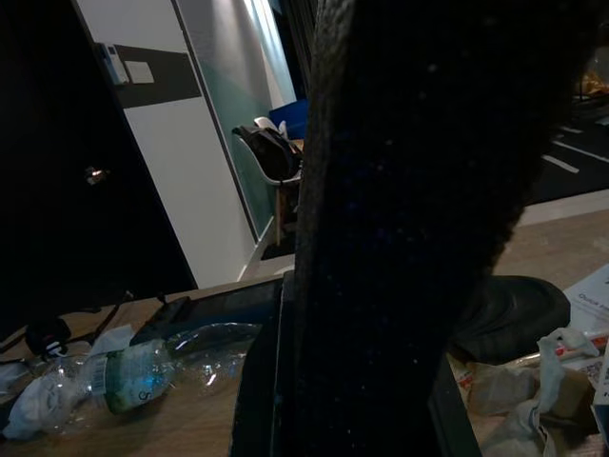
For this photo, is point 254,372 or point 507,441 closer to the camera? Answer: point 254,372
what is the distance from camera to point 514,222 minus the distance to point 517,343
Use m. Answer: -0.224 m
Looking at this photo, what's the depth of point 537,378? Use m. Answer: 0.232 m
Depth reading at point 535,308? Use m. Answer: 0.295 m
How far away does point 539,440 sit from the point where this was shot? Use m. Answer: 0.204 m
